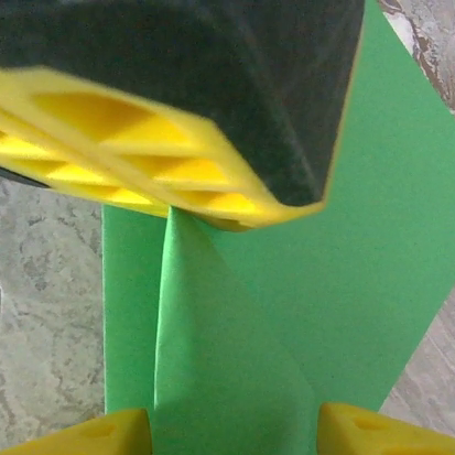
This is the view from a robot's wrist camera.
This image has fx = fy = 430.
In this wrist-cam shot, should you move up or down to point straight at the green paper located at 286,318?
up
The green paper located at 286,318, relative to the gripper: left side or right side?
right
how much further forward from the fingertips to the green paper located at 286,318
2.8 cm
